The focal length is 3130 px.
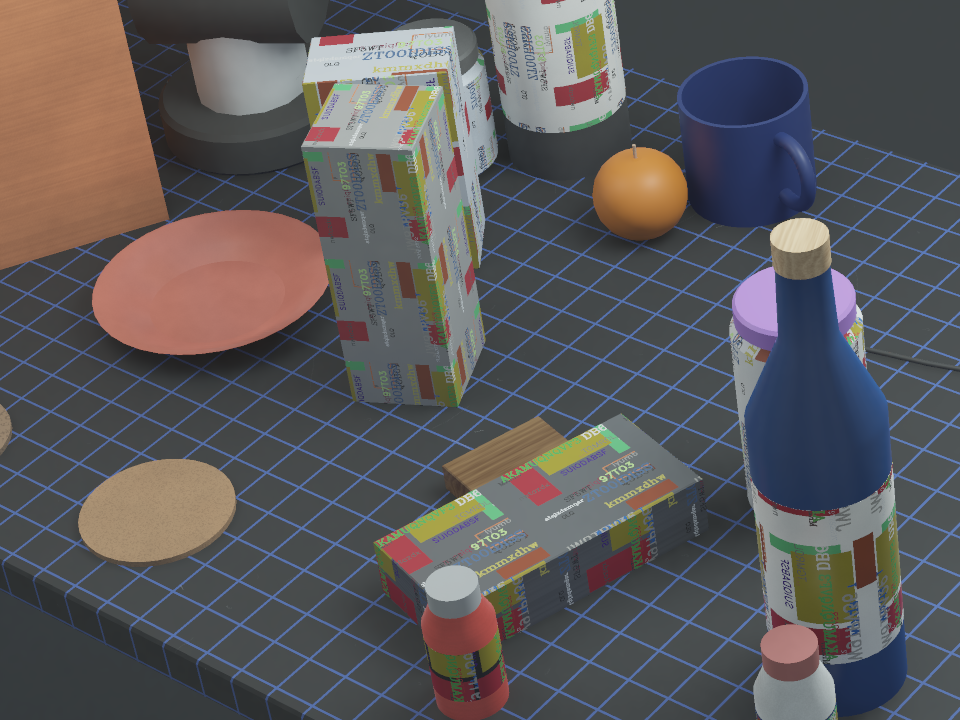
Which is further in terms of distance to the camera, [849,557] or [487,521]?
[487,521]

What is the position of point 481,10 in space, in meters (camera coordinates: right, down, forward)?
(0.002, -0.449, 4.018)

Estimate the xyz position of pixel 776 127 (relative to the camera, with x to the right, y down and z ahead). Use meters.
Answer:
(0.197, -0.154, 2.079)

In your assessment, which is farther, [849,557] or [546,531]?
[546,531]

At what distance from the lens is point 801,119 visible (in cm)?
209.3

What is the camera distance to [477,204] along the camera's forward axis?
2137 mm

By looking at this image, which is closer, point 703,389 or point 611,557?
point 611,557

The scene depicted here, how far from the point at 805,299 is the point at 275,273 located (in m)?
0.635

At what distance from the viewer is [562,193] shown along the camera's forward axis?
2186 mm

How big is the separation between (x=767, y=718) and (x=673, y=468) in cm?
25.0

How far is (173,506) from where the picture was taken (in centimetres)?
196.0

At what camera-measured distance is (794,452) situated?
1628 mm

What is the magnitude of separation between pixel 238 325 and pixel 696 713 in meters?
0.503

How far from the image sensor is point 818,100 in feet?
12.279

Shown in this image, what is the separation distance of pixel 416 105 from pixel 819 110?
185.8 centimetres

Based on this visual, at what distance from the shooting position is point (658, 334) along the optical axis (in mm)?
2040

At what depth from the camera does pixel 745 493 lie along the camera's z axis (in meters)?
1.900
